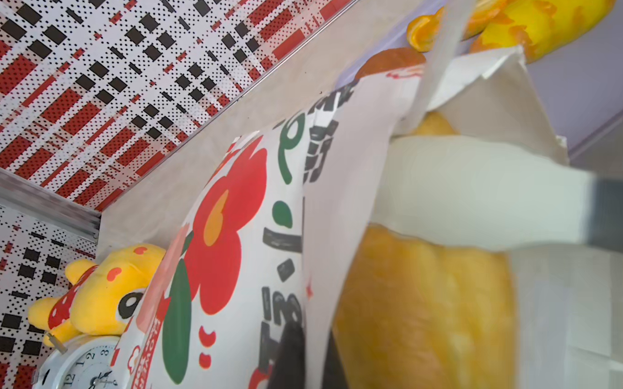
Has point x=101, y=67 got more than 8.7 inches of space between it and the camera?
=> Yes.
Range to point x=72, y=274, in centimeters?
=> 44.4
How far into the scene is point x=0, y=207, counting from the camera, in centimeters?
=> 51.1
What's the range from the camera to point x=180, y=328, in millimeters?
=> 149
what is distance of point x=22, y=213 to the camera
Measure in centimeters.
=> 53.7
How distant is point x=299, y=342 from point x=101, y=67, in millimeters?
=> 567
